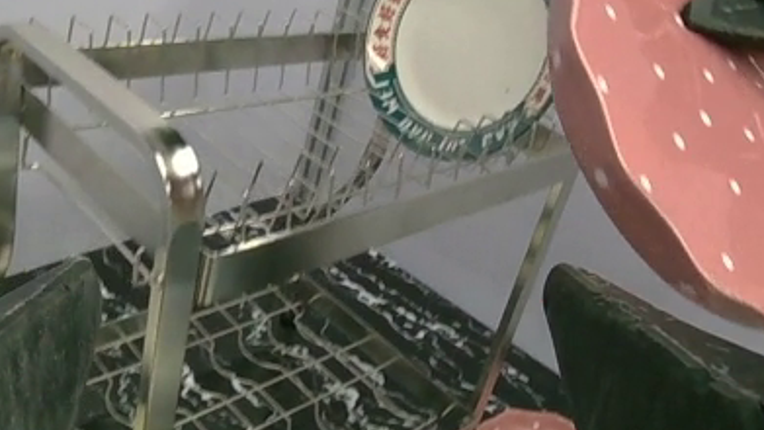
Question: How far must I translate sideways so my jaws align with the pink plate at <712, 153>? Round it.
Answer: From here, 16 cm right.

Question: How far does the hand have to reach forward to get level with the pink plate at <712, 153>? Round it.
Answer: About 14 cm.

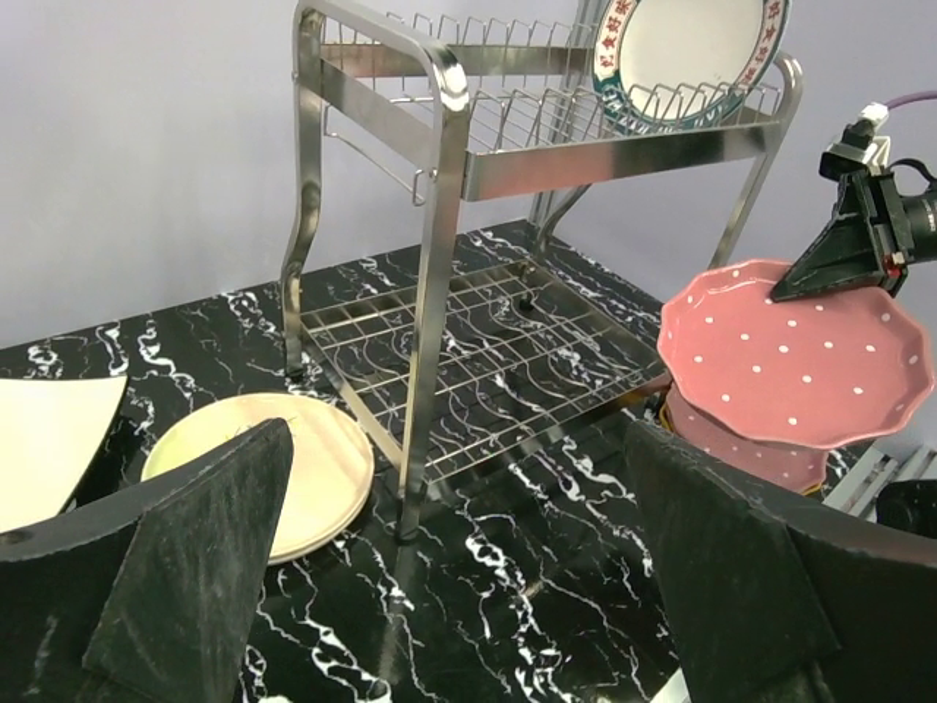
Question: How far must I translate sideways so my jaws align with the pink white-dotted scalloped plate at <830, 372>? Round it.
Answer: From here, 28 cm right.

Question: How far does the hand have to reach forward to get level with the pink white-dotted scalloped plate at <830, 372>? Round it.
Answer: About 20 cm.

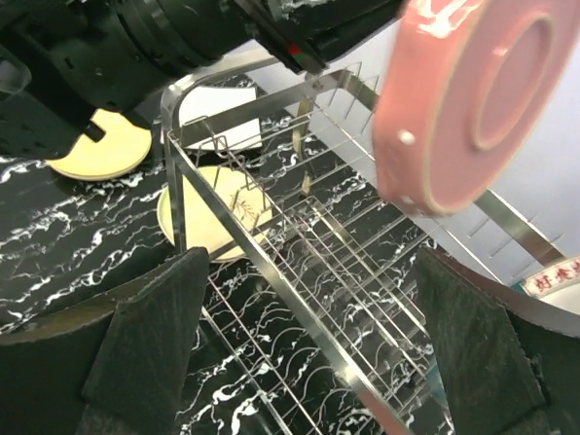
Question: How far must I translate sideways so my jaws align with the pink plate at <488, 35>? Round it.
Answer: From here, 8 cm right.

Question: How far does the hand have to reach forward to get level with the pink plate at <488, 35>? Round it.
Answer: About 9 cm.

